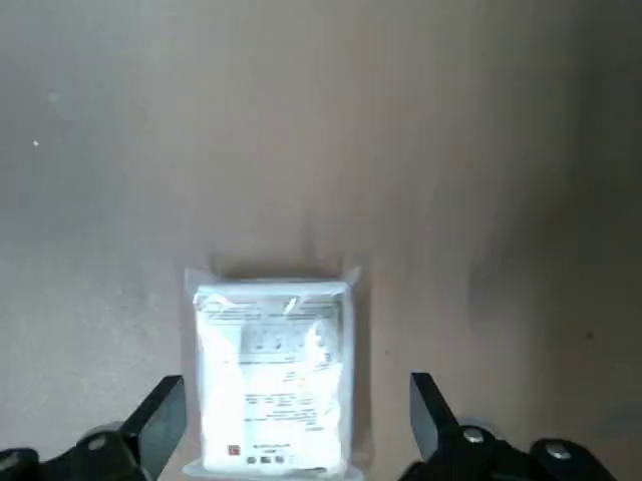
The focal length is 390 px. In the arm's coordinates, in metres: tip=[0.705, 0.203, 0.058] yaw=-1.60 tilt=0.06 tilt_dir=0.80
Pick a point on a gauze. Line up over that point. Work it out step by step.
Gauze: pixel (273, 376)
Going straight down, the gripper lands at: (308, 346)
Error right in the picture ≈ -0.017 m
Error up in the picture ≈ -0.014 m
Picture right, in the arm's axes = (cos(yaw), sin(yaw)) = (cos(-1.60), sin(-1.60)) = (-0.029, -1.000)
Picture up, in the arm's axes = (-sin(yaw), cos(yaw)) = (1.000, -0.029)
Move = error right · picture right + error up · picture up = -0.017 · (-0.029, -1.000) + (-0.014) · (1.000, -0.029) = (-0.014, 0.017) m
Goal = tip + move = (0.705, 0.203) + (-0.014, 0.017) = (0.691, 0.220) m
Length of the move = √((-0.014)² + 0.017²) = 0.022 m
Lined up to begin with (within 0.02 m)? 0.022 ≥ 0.02, so no
